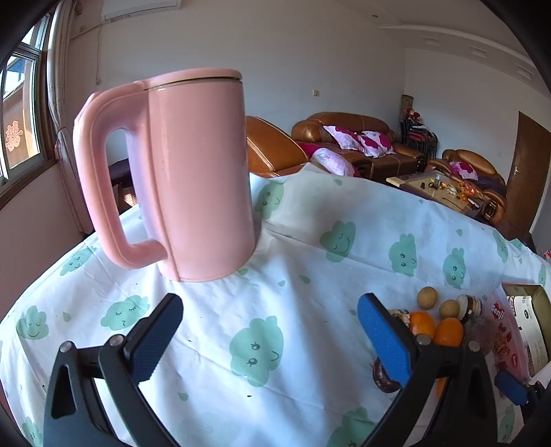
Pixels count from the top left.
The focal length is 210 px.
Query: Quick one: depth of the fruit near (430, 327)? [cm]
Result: 14 cm
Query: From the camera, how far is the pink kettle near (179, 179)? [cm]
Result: 16 cm
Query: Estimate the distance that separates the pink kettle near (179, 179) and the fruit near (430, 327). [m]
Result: 0.26 m
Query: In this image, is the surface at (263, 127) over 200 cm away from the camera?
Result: nope
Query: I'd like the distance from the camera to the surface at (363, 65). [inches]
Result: 89 in
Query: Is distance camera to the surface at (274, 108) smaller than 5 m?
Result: yep
